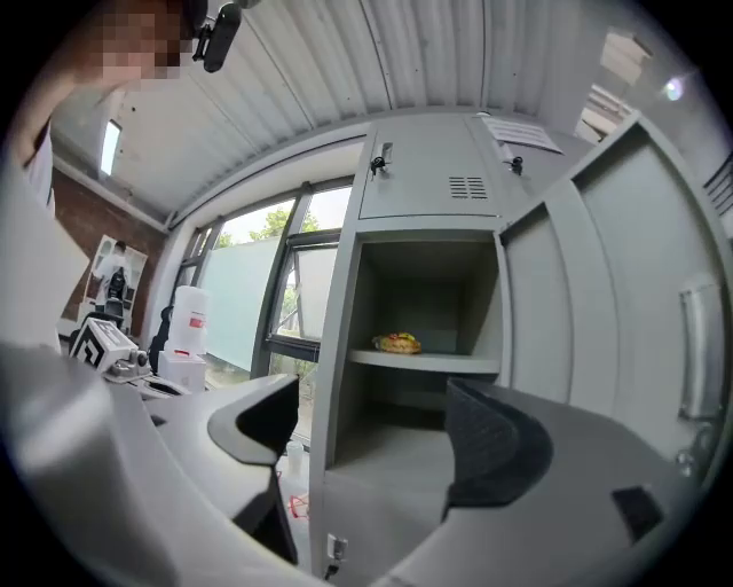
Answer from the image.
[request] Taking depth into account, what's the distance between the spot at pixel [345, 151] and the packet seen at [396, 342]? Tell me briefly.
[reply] It comes to 1.53 m.
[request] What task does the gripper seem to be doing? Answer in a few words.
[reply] Reaching for a yellow item on a shelf
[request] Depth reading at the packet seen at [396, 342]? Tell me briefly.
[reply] 0.36 m, roughly.
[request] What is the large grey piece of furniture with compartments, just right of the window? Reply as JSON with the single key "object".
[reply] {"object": "metal locker cabinet"}
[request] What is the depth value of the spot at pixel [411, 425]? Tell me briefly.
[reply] It's roughly 0.41 m from the lens.
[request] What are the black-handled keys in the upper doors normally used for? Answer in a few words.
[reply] Locking and unlocking the doors
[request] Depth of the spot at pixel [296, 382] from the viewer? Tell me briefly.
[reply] 0.08 m.
